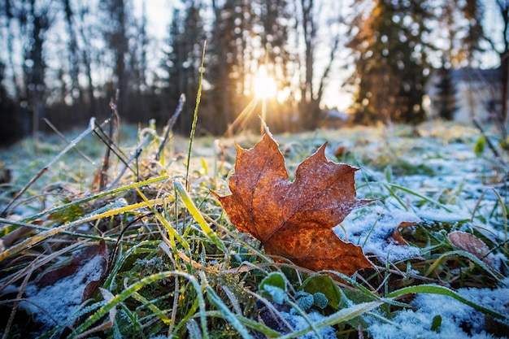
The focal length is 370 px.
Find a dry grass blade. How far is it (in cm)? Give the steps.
Position in the image: (171, 126)
Opposite edges: (156, 159), (184, 95)
Span in pixels = sqrt((184 - 156)**2 + (159 - 95)**2) = 70 px
Real span ~ 6.8 cm
Distance from the camera = focal length * real span / span in pixels = 370 * 6.8 / 70 = 35.9 cm
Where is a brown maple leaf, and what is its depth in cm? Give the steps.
Position in the image: (295, 206)
Opposite edges: (235, 162), (371, 265)
Span in pixels = sqrt((371 - 235)**2 + (265 - 162)**2) = 171 px
Real span ~ 9.8 cm
Distance from the camera = focal length * real span / span in pixels = 370 * 9.8 / 171 = 21.2 cm
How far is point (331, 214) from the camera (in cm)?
20.6
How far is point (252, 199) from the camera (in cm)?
21.6
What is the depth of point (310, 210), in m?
0.211
